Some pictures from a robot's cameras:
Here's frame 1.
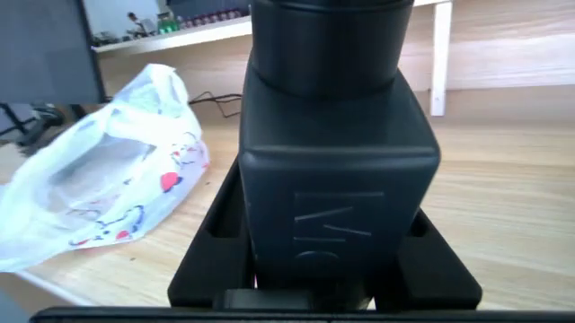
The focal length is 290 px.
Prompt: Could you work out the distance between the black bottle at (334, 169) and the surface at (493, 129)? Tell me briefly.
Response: Just about 41.6 centimetres.

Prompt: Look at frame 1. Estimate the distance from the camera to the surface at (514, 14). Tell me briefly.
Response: It's about 39.8 centimetres away.

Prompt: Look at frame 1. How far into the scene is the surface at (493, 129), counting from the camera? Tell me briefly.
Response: That's 37.6 centimetres.

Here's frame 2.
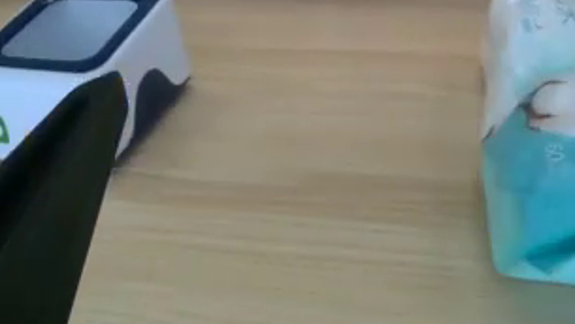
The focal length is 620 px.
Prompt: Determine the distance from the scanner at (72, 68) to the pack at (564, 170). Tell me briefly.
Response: 24.9 centimetres or so.

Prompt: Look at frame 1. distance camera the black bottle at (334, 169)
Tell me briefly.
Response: Maybe 5.3 centimetres.

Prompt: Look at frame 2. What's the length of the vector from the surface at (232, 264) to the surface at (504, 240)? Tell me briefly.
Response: 12.1 centimetres

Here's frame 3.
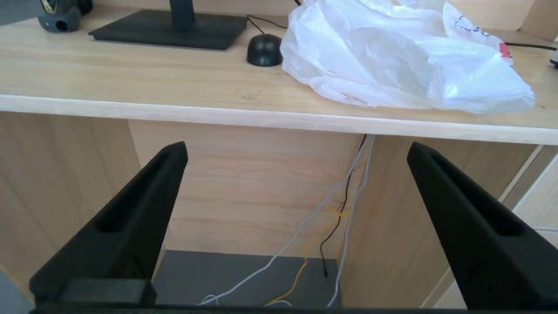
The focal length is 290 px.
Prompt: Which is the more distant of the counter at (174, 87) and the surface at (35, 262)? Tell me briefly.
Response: That's the surface at (35, 262).

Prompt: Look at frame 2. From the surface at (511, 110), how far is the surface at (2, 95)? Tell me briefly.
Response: Roughly 26.0 centimetres in a straight line.

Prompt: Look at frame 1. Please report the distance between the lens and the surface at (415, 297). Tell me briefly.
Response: About 6.6 centimetres.

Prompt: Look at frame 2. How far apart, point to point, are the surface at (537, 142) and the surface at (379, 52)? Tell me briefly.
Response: Straight line: 21.0 centimetres.

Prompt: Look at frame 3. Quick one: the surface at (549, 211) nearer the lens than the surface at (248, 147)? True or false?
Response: true

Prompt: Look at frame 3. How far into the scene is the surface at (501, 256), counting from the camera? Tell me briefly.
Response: I'd estimate 7.5 centimetres.

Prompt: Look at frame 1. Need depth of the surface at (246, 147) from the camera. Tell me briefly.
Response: Its depth is about 5.3 centimetres.

